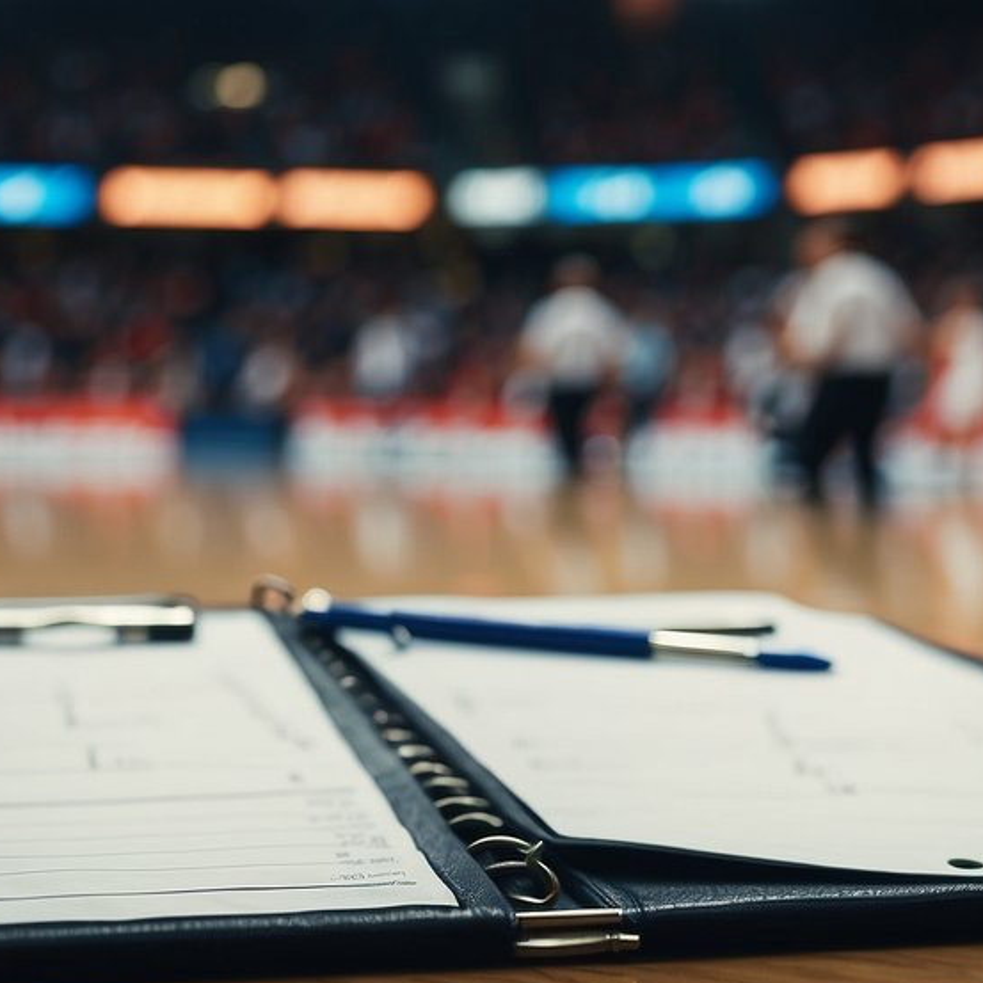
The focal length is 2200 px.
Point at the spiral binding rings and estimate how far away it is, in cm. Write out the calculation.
Location: (436, 775)
Edges: (260, 582), (553, 903)
Size in the image = √((553 − 260)² + (903 − 582)²) = 435 px
Physical size ≈ 11.1 cm
Depth = focal length × physical size ÷ size in the image = 2200 × 11.1 ÷ 435 = 56.1 cm
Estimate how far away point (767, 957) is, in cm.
51.4
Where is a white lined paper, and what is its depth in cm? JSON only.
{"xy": [845, 758], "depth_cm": 65.4}
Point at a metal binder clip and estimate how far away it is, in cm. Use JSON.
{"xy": [68, 615], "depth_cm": 87.2}
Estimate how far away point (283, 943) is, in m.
0.486
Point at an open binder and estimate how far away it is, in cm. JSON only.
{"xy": [448, 852], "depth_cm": 53.2}
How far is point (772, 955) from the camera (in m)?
0.514
